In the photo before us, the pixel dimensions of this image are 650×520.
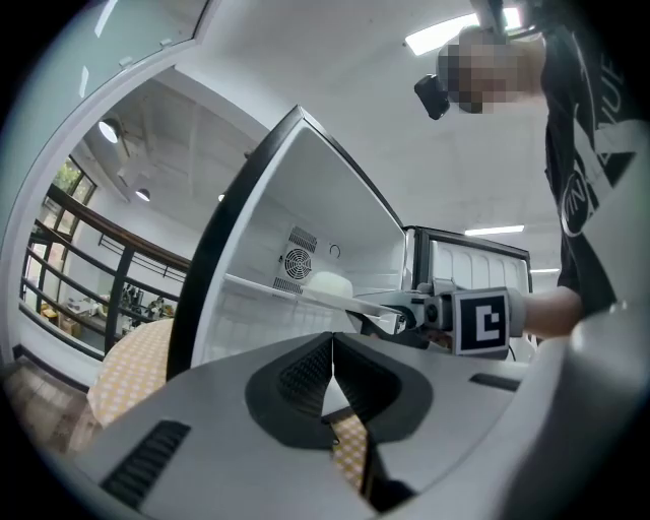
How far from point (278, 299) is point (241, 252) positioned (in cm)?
14.4

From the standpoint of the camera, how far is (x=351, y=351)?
0.08m

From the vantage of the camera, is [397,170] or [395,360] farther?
[397,170]

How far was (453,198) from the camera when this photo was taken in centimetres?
264.1

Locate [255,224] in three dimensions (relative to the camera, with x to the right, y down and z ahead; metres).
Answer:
(-0.166, -0.080, 0.330)

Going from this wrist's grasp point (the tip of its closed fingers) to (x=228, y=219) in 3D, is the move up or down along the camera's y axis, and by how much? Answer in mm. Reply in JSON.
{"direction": "up", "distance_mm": 89}

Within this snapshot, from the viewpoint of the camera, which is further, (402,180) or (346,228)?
(402,180)

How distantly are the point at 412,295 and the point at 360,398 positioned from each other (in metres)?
0.14

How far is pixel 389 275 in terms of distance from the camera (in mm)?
390

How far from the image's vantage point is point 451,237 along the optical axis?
1.133ft

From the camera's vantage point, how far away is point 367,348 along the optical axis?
8.1 centimetres

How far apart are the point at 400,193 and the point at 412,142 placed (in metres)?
1.07

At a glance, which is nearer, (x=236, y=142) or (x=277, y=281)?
(x=277, y=281)

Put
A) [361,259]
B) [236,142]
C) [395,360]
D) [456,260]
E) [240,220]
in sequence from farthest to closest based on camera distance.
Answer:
[236,142] > [361,259] > [456,260] > [240,220] > [395,360]

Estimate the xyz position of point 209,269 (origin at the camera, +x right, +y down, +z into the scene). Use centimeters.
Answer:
(-9.9, 0.8, 11.0)

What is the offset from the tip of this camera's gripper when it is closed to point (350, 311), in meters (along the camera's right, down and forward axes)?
(0.023, 0.016, 0.089)

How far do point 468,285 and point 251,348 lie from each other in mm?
550

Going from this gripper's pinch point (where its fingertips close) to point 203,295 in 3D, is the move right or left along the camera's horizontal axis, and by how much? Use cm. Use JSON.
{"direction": "left", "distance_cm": 11.1}

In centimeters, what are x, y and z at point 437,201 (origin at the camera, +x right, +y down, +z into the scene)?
(243.4, -129.3, 287.2)

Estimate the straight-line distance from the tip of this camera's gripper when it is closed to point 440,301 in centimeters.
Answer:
9.5

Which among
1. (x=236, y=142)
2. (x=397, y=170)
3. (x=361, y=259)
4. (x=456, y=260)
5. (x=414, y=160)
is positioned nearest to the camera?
(x=456, y=260)

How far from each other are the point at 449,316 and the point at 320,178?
0.956 feet

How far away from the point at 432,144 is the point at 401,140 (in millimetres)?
530

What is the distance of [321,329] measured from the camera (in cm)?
44.6

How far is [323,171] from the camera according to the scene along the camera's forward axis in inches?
10.18

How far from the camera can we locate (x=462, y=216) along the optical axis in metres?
2.91

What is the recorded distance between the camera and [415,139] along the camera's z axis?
6.366 feet
